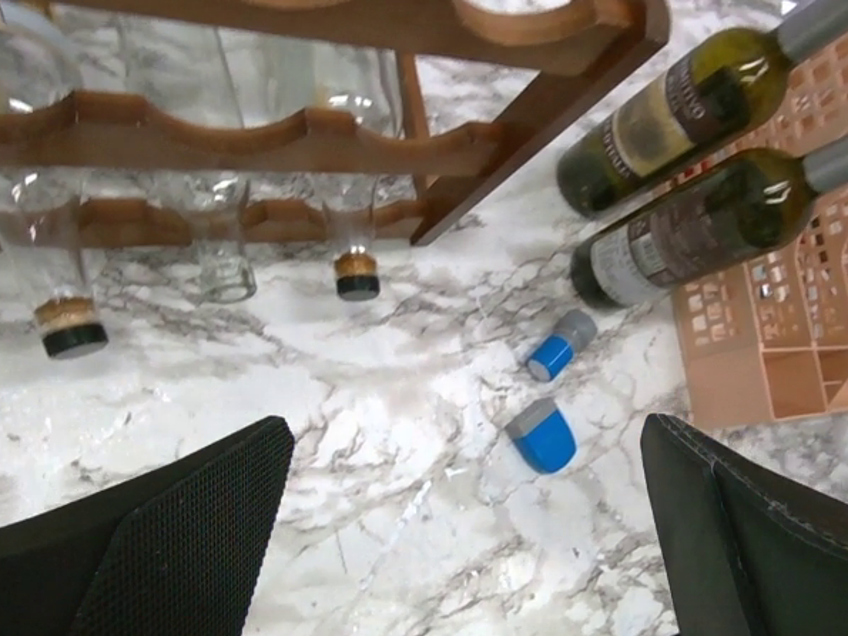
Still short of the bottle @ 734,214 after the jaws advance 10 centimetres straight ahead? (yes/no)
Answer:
yes
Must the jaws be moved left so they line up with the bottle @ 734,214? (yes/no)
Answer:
no
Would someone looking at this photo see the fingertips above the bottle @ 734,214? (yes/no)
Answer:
no
